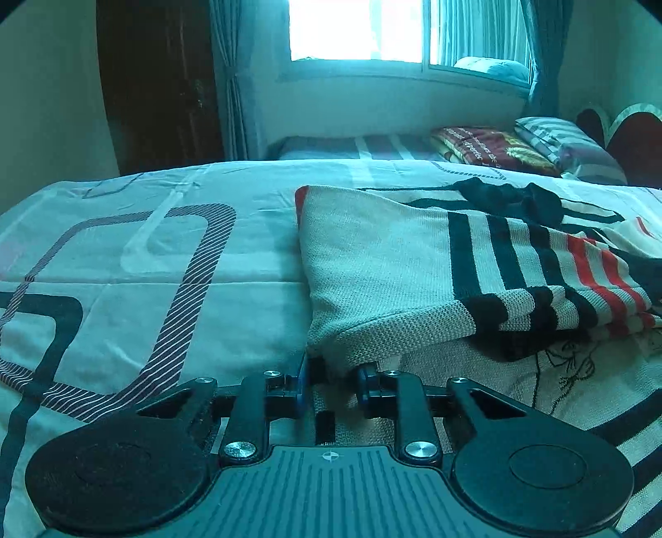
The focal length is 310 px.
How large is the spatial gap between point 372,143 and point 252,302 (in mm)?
1508

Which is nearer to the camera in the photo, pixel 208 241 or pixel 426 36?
pixel 208 241

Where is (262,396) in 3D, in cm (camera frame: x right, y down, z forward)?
(-2.1, 3.4, 8.9)

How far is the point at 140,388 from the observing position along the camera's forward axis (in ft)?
0.475

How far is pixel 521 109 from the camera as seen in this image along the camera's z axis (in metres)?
1.461

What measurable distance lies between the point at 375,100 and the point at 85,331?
5.808 feet

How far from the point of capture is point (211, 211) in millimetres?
292

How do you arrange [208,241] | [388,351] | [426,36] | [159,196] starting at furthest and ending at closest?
[426,36]
[159,196]
[208,241]
[388,351]

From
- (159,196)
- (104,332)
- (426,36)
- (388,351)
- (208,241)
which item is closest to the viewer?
(388,351)

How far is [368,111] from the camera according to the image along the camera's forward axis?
1532 mm

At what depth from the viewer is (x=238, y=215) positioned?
0.930ft

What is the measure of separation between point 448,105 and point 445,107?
0.022 metres

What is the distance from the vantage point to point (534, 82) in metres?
1.286

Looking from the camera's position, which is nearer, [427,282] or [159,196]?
[427,282]

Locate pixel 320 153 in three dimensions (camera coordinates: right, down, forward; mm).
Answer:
(-49, -611, 1307)

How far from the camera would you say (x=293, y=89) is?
1429 millimetres

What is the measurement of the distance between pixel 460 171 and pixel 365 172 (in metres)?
0.126

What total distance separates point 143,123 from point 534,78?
2442 mm

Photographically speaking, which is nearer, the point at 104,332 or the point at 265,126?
the point at 104,332

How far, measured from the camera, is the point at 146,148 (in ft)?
4.860

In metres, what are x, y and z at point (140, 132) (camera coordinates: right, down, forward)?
(-1.157, -0.938, 1.415)

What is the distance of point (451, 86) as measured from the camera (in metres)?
1.431

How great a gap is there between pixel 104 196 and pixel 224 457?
1.502 feet
